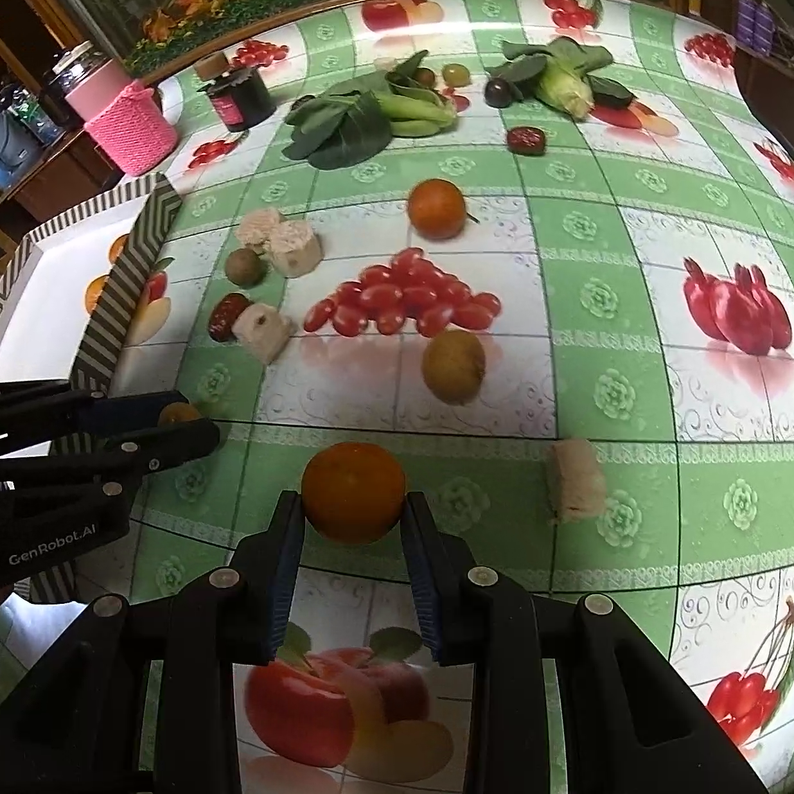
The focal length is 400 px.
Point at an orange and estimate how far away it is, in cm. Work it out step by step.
Location: (355, 485)
Edges: (301, 488), (403, 497)
Size in pixels = √((403 − 301)² + (497 − 488)²) = 102 px
True size ≈ 3.0 cm
Depth = focal length × true size ÷ size in pixels = 400 × 3.0 ÷ 102 = 11.8 cm
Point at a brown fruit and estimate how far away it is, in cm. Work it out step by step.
Location: (455, 357)
Edges: (453, 329), (453, 404)
Size in pixels = 404 − 329 = 75 px
True size ≈ 2.8 cm
Depth = focal length × true size ÷ size in pixels = 400 × 2.8 ÷ 75 = 14.9 cm
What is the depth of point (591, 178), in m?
0.182
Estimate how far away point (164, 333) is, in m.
0.229
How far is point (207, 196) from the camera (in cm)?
27.8
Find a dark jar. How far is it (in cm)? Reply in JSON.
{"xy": [241, 99], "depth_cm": 28.4}
